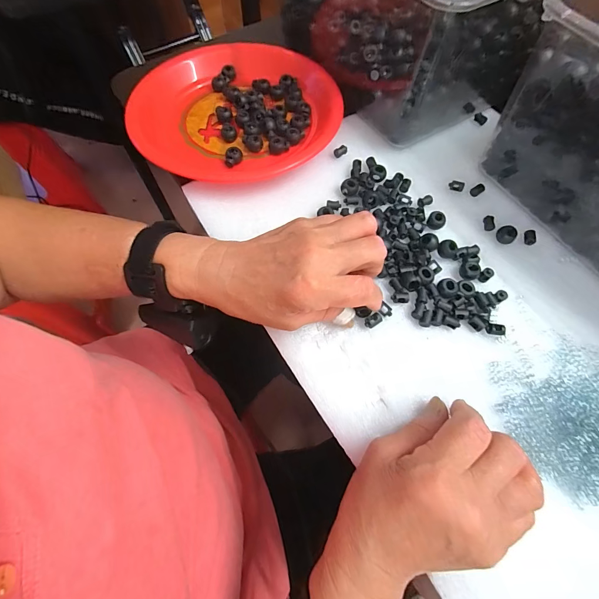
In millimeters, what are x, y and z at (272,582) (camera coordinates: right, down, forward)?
(-28, 299, 351)

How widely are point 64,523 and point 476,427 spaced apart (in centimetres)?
23.6

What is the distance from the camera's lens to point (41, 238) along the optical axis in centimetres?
26.4

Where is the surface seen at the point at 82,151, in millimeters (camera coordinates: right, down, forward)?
(-914, -622, 1396)

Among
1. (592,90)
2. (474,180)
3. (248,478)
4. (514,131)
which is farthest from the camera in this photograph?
(248,478)

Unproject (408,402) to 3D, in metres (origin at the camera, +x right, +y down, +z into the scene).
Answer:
(0.085, 0.081, 0.259)

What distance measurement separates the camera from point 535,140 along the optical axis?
11.69 inches

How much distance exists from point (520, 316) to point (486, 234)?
0.087 m

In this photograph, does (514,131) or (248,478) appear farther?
(248,478)

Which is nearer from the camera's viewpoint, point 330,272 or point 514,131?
point 330,272

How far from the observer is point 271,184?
34.4cm

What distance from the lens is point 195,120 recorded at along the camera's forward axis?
38.1 centimetres

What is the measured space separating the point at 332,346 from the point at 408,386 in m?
0.068

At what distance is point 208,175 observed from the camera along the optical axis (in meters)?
0.317

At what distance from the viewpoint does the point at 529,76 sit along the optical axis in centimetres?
27.5

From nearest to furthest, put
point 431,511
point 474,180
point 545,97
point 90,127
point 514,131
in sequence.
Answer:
point 431,511
point 545,97
point 514,131
point 474,180
point 90,127

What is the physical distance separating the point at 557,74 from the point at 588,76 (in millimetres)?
22

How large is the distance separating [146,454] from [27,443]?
0.265ft

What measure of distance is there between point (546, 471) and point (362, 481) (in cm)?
13.8

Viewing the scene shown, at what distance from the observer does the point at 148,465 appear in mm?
239

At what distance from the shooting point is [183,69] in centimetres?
40.4

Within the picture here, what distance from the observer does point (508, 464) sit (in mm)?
193

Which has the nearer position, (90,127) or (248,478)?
(248,478)
